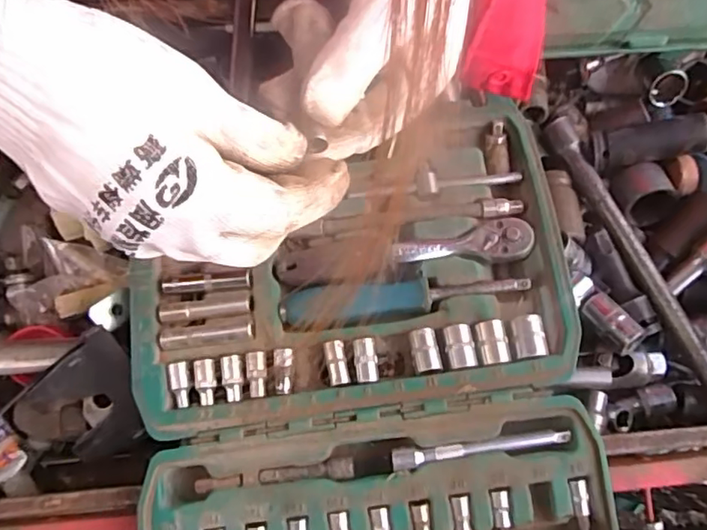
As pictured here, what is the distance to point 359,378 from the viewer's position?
1.051 feet

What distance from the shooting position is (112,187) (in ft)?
0.718

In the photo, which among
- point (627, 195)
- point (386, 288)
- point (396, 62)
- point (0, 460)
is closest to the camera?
point (396, 62)

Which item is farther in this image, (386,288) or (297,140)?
(386,288)

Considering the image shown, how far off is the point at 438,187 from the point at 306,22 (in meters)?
0.129

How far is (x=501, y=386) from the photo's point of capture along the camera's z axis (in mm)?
310

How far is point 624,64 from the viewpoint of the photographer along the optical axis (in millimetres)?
456

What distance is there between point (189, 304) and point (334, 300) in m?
0.083

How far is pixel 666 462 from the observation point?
33.5 cm

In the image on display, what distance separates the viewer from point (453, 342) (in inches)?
12.81

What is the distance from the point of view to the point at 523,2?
301 mm

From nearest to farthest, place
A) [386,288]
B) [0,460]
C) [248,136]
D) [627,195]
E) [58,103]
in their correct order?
[58,103] < [248,136] < [386,288] < [0,460] < [627,195]

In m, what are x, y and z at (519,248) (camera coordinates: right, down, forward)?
(0.101, -0.010, 0.343)

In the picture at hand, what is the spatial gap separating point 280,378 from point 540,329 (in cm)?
15.1

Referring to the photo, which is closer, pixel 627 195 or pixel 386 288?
pixel 386 288

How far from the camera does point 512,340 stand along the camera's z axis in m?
0.327

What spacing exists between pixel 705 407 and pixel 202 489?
32.0 centimetres

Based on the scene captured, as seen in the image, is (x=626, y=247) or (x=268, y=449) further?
(x=626, y=247)

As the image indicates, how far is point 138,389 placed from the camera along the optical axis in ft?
1.063

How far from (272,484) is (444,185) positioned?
0.204 m

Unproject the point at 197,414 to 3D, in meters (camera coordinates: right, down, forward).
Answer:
(-0.083, 0.081, 0.316)

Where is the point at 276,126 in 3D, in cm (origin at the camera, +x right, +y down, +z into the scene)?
(-3.3, -6.0, 26.0)

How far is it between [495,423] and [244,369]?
0.467 ft
